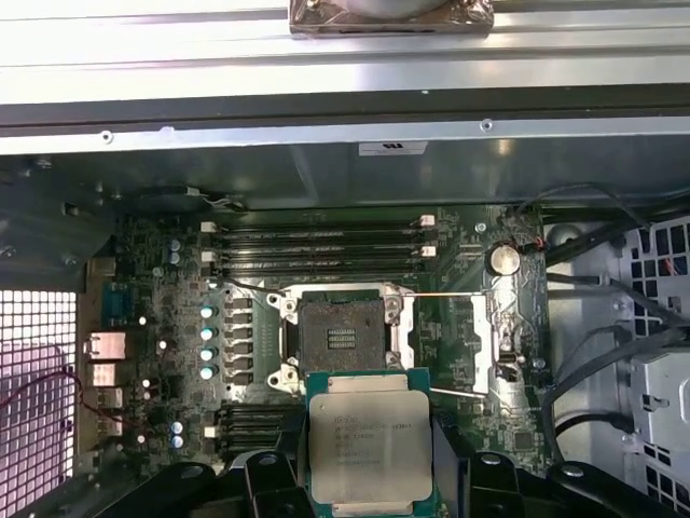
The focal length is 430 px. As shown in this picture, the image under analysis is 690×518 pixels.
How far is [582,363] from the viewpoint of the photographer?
30.3 cm

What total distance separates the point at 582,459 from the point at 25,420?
1.144 ft

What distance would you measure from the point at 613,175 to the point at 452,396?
0.17m

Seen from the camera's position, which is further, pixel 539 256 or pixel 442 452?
pixel 539 256

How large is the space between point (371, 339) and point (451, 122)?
17.1 centimetres

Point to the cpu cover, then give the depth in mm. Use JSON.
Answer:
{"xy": [481, 345], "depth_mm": 293}

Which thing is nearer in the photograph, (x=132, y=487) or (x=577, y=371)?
(x=577, y=371)

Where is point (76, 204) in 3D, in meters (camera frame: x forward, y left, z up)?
(0.224, 0.141, 0.031)

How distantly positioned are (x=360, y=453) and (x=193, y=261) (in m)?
0.20

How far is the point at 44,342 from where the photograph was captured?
236 mm

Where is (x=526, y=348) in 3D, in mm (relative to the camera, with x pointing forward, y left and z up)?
(292, -126, -58)

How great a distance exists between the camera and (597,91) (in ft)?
0.50

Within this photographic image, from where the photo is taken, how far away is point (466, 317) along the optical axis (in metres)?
0.29

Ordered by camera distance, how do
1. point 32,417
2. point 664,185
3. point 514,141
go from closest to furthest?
point 514,141
point 32,417
point 664,185

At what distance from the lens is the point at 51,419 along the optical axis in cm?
24.0

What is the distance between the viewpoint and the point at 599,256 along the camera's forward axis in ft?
1.03

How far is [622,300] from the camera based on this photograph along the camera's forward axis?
0.992 ft

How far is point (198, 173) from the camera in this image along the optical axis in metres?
0.23
